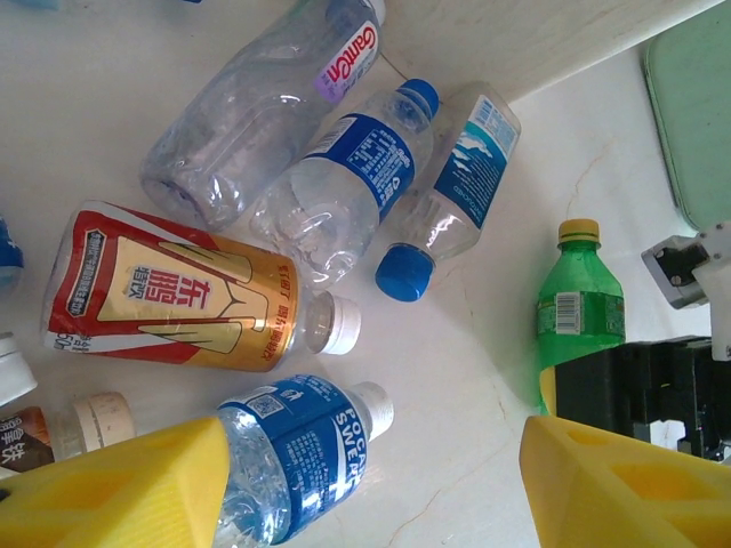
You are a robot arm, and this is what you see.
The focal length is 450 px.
Question: At a constant speed, which of the green bottle near (579, 297) or the blue-labelled bottle near (321, 214) would the camera reach sooner if heading straight for it?
A) the green bottle B) the blue-labelled bottle
Answer: B

Question: If the green bottle near (579, 297) and the blue-labelled bottle near (321, 214) were lined up directly in front of the lens without changing how far each is from it, which would be at least partly hidden, the blue-labelled bottle near (321, 214) or the green bottle near (579, 297)?
A) the green bottle B) the blue-labelled bottle
Answer: A

Question: If the camera were centred on the blue-labelled bottle near (321, 214) and should pan to centre the green bottle near (579, 297), which pan direction would be an error, left or right?
A) left B) right
Answer: A

Question: Seen from the reverse side of a transparent slide of this photo, which side of the green bottle near (579, 297) is the blue-labelled bottle near (321, 214) on: left or right?
A) left B) right
Answer: B

Question: Which side of the photo, bottom or top, should a crop start from so that the green bottle near (579, 297) disappears before the blue-labelled bottle near (321, 214)?
A) top B) bottom
Answer: B

